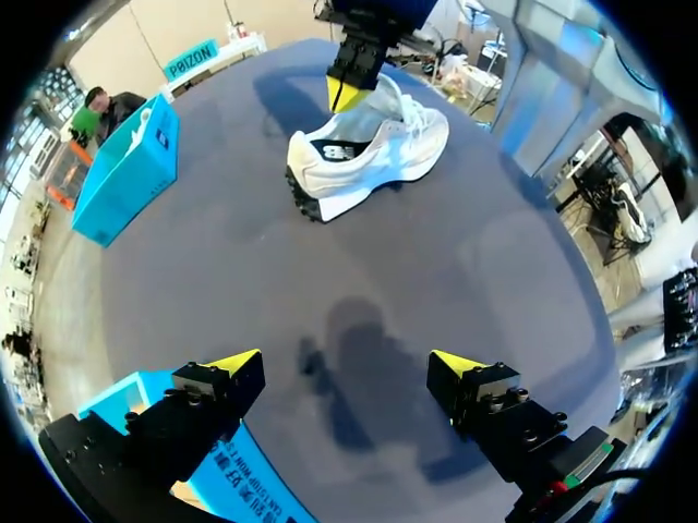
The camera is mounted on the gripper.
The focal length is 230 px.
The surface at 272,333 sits 274 mm from the camera.
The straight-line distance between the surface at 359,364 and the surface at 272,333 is 115 mm.
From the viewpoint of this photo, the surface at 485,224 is 303 mm away.
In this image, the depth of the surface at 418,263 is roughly 292 mm.
